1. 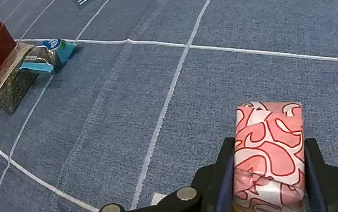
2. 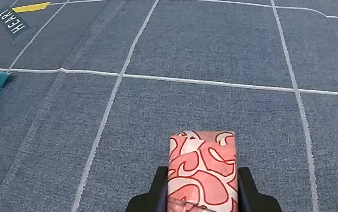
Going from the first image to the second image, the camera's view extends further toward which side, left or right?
right
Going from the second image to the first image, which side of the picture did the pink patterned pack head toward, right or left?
right
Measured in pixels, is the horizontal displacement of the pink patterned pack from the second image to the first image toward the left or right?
right
